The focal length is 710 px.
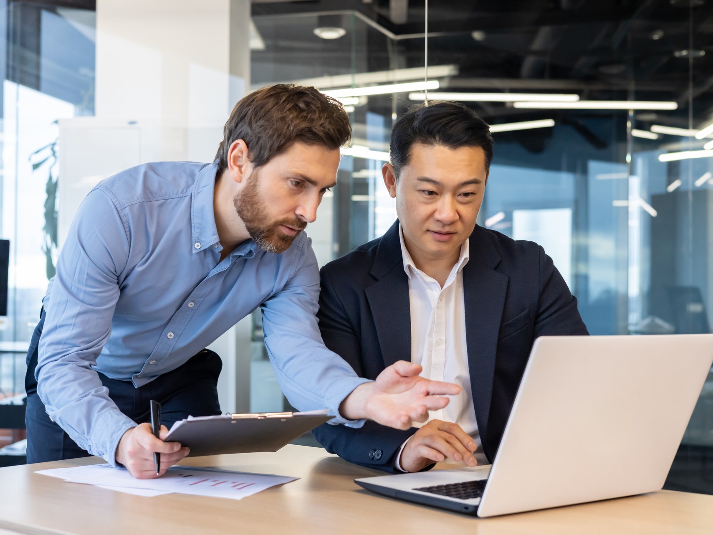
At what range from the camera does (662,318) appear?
4380 millimetres

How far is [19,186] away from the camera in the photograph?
3.98m

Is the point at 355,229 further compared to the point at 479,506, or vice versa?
the point at 355,229

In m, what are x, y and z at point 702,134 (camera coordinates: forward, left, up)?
(4.32, -2.09, 0.81)

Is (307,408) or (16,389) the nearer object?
(307,408)

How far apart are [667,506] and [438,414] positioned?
68 centimetres

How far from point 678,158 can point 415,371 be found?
372 cm

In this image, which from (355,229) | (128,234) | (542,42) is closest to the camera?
(128,234)

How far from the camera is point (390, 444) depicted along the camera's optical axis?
1.42 m

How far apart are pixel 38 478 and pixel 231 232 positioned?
0.66 meters

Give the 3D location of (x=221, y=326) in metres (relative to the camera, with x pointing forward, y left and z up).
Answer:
(1.75, 0.33, -0.14)

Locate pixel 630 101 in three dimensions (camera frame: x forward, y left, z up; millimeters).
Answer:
(4548, -1745, 1057)

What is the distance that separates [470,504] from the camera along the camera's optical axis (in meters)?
1.04

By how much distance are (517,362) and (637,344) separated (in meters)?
0.78

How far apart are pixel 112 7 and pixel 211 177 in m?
2.43

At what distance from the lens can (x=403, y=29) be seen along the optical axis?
160 inches

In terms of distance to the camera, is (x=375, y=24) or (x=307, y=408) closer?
(x=307, y=408)

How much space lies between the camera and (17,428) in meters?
4.05

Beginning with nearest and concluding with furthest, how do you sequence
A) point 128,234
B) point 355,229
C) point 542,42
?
1. point 128,234
2. point 355,229
3. point 542,42

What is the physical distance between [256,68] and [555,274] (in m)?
2.41

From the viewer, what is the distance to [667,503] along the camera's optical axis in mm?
1176

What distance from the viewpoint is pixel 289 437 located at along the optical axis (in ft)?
4.31

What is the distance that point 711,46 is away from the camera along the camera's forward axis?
14.3 feet
